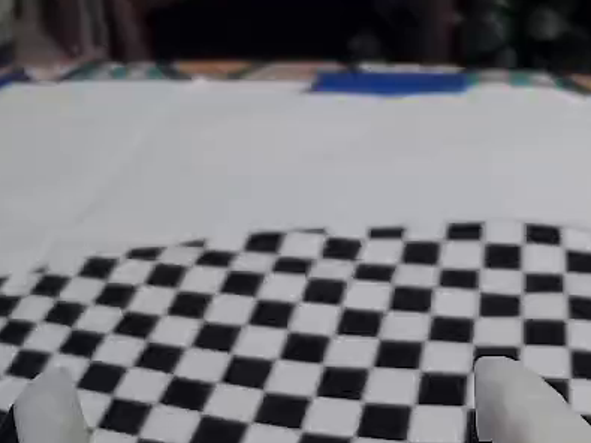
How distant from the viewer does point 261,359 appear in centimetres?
34.4

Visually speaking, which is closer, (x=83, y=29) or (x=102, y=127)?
(x=102, y=127)

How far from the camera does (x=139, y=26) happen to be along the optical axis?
789 mm

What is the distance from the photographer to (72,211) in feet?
1.557

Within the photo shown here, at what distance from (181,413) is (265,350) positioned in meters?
0.052

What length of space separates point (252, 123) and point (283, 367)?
0.854 ft

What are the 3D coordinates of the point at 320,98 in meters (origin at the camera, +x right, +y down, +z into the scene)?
(0.018, -0.090, 0.594)

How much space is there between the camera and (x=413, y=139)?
520 mm

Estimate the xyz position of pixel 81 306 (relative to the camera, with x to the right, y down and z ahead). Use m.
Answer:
(-0.107, 0.040, 0.387)

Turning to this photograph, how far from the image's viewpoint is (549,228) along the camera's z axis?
0.414 meters

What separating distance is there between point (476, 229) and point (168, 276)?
0.524 ft

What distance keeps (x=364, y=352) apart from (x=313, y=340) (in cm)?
2.3

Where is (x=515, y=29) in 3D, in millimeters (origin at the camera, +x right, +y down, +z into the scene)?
(278, -250, 1006)

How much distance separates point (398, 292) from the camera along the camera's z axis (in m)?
0.379

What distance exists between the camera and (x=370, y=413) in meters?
0.310

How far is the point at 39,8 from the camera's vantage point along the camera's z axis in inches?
56.69

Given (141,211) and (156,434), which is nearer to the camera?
(156,434)

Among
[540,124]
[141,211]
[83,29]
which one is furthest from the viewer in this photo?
[83,29]

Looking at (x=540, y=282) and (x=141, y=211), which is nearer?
(x=540, y=282)

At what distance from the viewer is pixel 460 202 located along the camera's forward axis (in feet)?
1.459

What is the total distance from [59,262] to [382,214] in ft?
0.586

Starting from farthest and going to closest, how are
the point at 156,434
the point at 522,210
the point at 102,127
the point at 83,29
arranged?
the point at 83,29
the point at 102,127
the point at 522,210
the point at 156,434

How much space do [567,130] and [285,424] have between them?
31.2 cm
